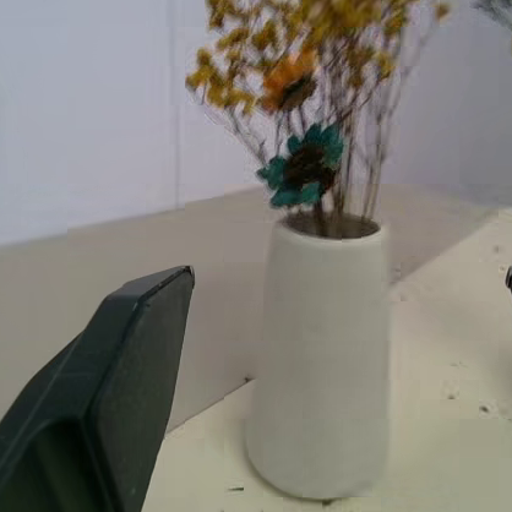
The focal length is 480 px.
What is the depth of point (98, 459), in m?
0.061
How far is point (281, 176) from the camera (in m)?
0.208
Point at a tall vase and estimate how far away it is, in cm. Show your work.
Location: (317, 429)
Edges: (260, 357), (388, 364)
Size in the image = sqrt((388 - 260)^2 + (364 - 357)^2) = 128 px
Physical size: about 6.2 cm
Distance from the camera = focal length * physical size / size in the image = 480 * 6.2 / 128 = 23.2 cm
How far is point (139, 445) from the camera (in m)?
0.072
